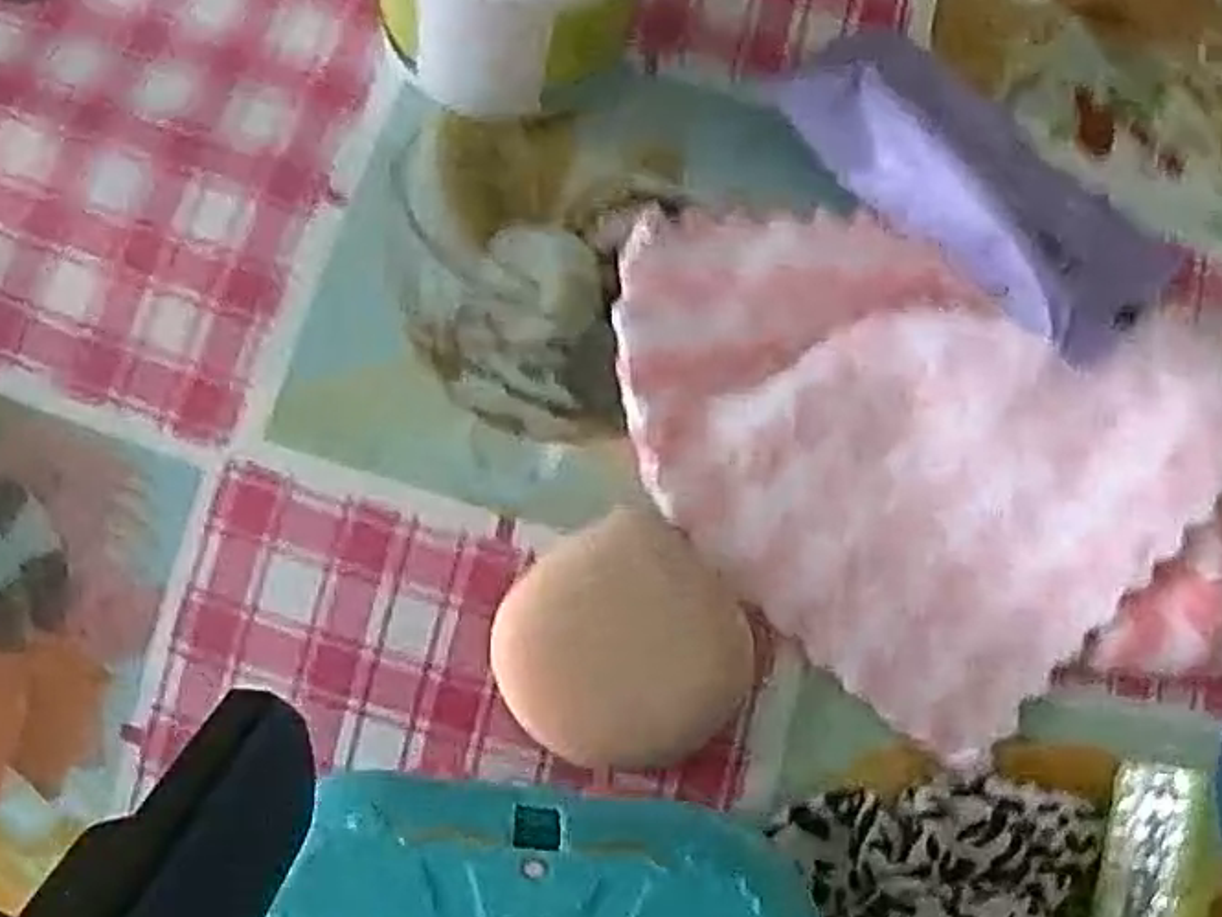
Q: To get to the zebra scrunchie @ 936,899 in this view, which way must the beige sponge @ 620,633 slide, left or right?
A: right
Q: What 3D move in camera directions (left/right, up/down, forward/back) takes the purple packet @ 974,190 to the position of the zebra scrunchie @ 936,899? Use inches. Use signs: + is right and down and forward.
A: -0.5, 5.2, -1.7
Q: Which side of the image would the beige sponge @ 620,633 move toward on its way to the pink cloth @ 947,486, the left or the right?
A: right
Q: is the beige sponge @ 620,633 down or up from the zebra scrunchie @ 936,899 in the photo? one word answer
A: up
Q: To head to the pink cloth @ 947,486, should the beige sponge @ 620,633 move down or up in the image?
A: up
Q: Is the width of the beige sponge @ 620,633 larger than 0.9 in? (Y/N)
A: Y
